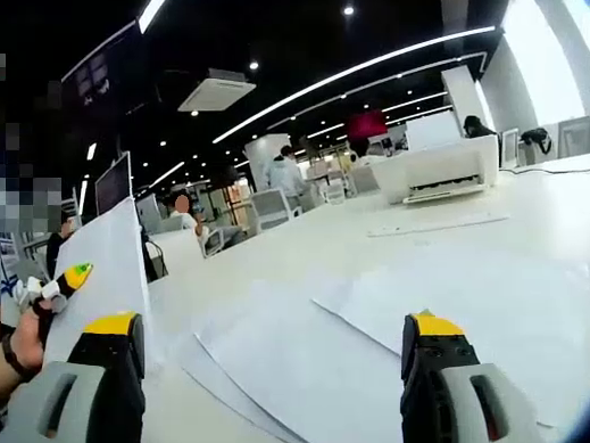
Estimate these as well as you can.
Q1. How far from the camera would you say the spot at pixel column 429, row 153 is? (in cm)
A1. Maybe 59.8 cm.

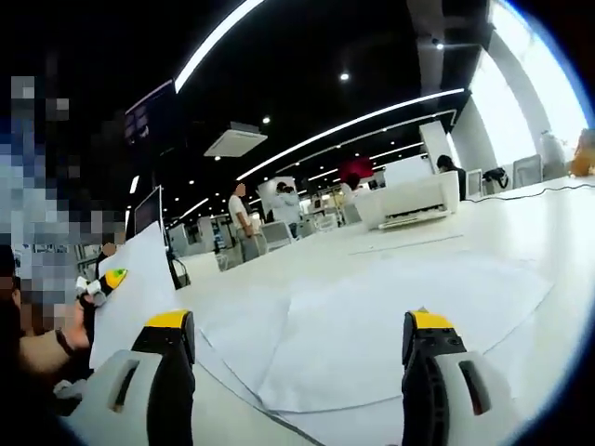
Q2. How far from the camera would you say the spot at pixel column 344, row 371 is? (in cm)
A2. Maybe 11.3 cm.

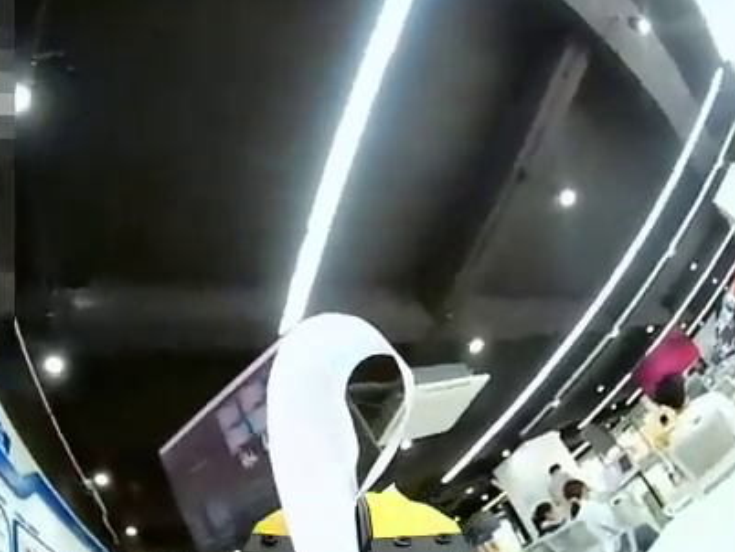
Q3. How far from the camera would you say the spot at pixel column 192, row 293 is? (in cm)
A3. Maybe 224.7 cm.

